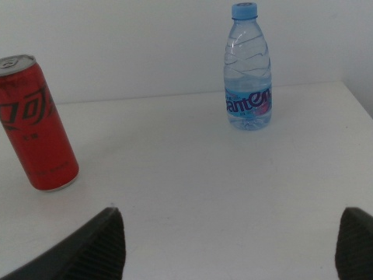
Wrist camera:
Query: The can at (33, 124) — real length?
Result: About 154 millimetres.
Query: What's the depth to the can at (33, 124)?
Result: Its depth is about 367 millimetres.
